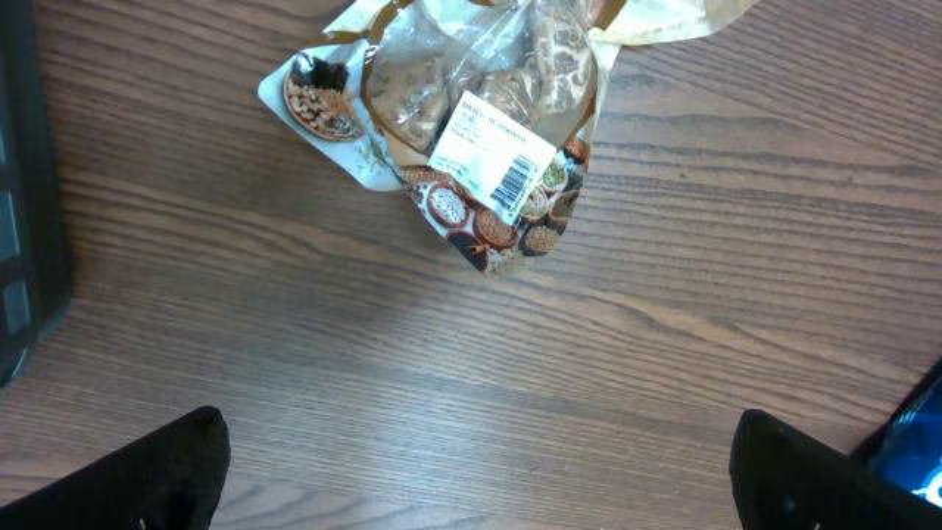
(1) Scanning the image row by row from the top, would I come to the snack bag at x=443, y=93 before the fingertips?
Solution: Yes.
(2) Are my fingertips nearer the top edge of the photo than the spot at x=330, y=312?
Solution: No.
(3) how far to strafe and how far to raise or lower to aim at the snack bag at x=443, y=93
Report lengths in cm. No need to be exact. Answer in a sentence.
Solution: Aligning the claw with the snack bag at x=443, y=93 in the gripper's frame takes 1 centimeter to the left and 5 centimeters up.
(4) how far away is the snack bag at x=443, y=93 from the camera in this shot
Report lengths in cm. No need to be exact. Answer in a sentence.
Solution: The snack bag at x=443, y=93 is at a depth of 20 centimeters.
